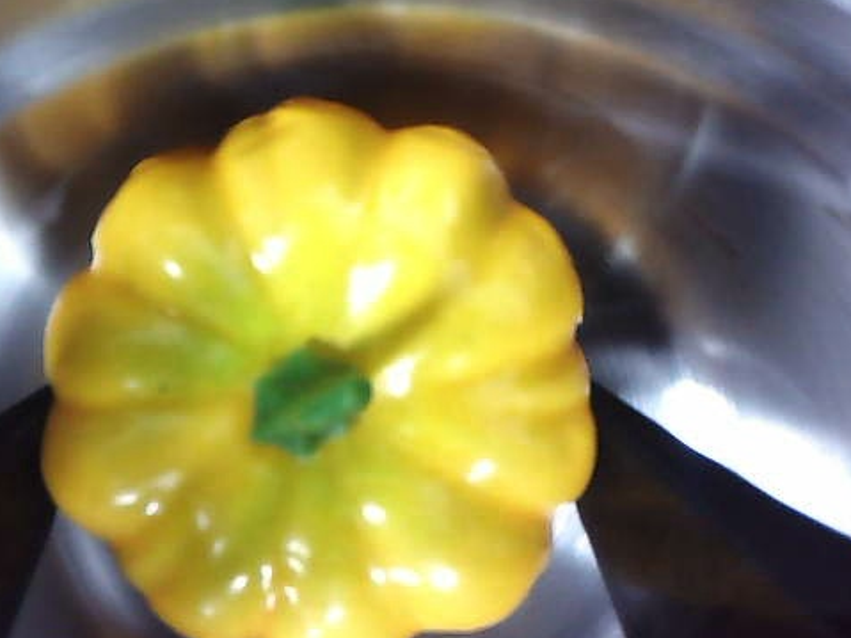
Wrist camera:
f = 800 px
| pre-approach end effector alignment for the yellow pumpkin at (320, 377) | Left 0.0 cm; up 1.9 cm. |
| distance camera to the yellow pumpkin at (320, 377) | 9.7 cm. |
